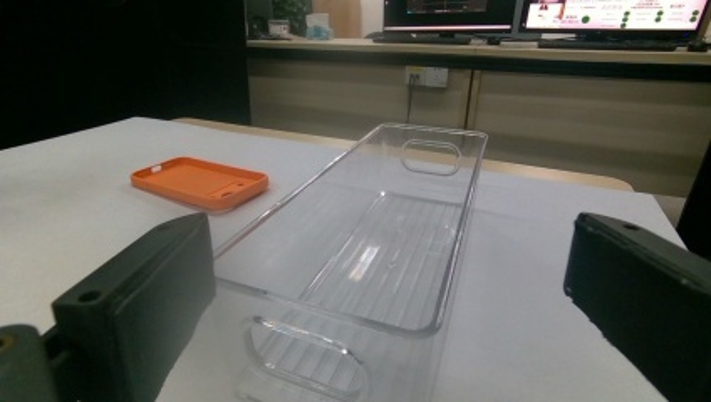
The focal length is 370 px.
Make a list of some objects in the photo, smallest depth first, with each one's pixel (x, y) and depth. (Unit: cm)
1. clear plastic bin: [342, 288], 24.8 cm
2. orange phone case: [212, 186], 39.1 cm
3. white power outlet: [421, 76], 147.1 cm

